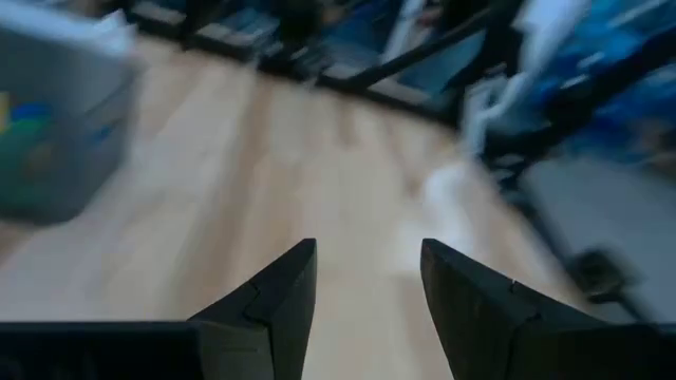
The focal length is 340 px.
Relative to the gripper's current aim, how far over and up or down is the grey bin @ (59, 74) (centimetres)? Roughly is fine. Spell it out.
Left twenty-four centimetres, up five centimetres
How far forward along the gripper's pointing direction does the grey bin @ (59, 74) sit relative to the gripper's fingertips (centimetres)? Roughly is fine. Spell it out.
Nineteen centimetres
